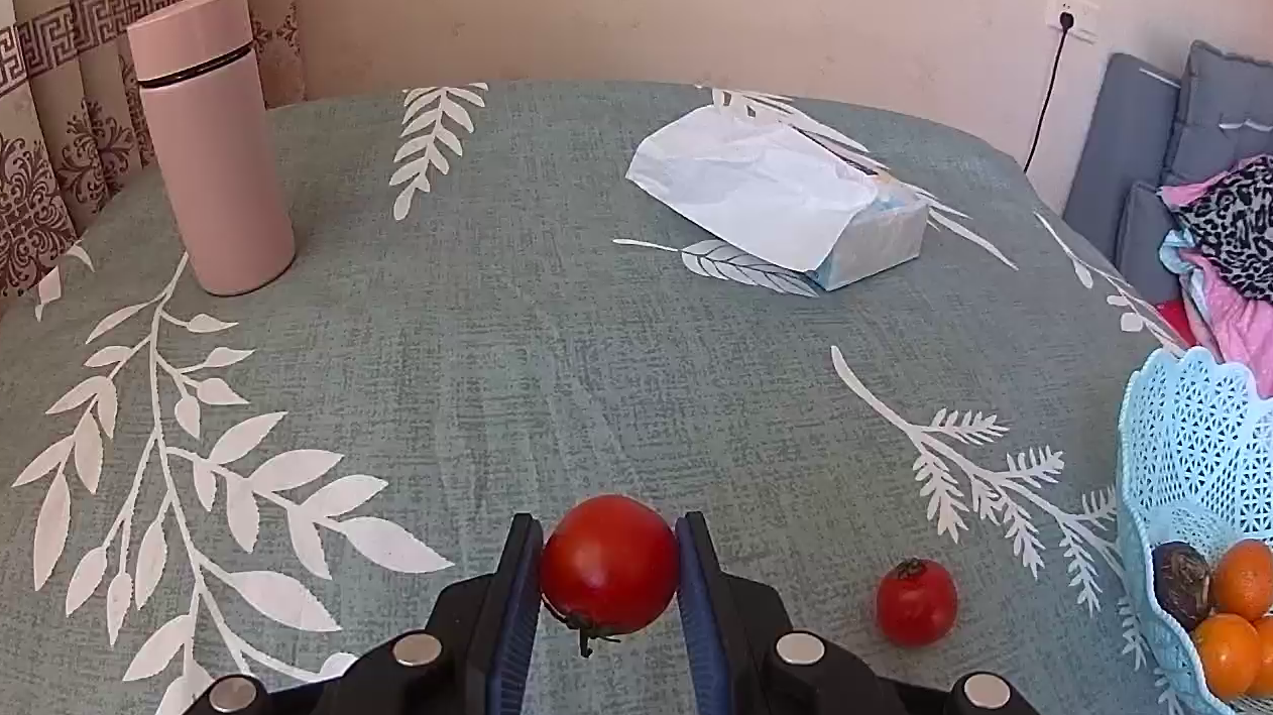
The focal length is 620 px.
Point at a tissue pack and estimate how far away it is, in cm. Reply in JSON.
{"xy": [784, 214], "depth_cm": 29.4}
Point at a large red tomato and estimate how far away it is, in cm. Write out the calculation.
Location: (611, 565)
Edge pixels: (550, 612), (667, 523)
Span in pixels = √((667 - 550)² + (612 - 523)²) = 147 px
Actual span ≈ 3.0 cm
Distance = focal length × actual span / span in pixels = 620 × 3.0 / 147 = 12.7 cm
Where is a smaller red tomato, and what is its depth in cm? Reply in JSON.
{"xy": [915, 602], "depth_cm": 16.9}
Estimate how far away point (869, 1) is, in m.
0.915
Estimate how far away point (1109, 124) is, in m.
1.030
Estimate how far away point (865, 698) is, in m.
0.067
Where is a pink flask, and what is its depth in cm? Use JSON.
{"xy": [213, 151], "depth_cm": 24.7}
